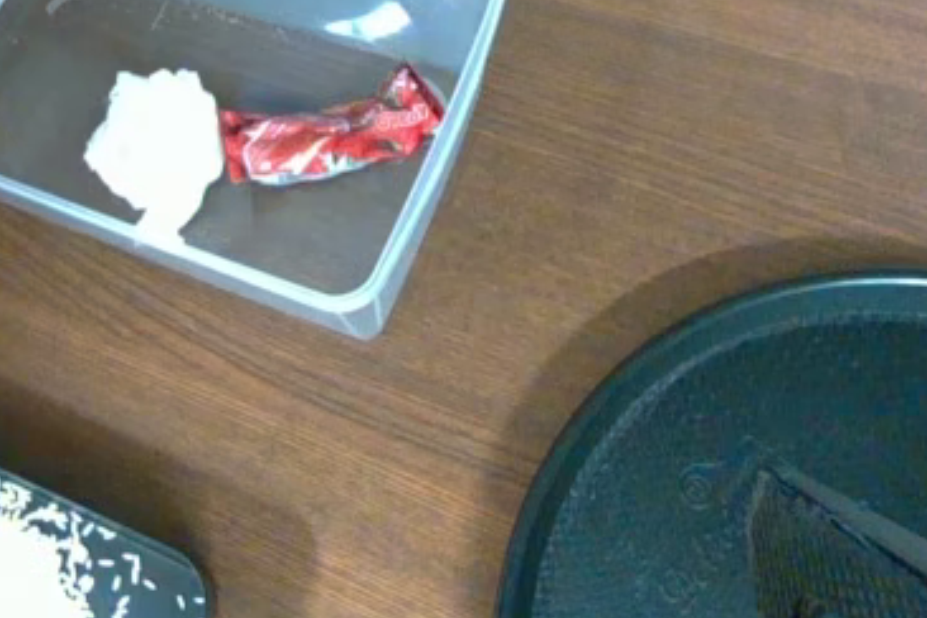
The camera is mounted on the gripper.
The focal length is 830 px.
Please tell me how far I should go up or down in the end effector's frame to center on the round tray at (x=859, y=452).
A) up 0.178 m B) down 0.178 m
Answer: B) down 0.178 m
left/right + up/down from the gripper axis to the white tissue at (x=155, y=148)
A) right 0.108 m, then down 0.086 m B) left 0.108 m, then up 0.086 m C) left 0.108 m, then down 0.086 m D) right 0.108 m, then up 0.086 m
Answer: C) left 0.108 m, then down 0.086 m
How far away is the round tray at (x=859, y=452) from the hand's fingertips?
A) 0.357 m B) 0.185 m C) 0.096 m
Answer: A) 0.357 m
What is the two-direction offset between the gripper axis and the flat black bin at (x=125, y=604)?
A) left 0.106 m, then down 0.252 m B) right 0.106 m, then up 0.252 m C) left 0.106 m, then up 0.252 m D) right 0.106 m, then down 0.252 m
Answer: A) left 0.106 m, then down 0.252 m
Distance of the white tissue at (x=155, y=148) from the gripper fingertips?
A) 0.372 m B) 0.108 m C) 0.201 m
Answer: A) 0.372 m
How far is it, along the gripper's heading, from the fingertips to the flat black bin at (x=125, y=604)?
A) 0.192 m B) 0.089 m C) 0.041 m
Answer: A) 0.192 m
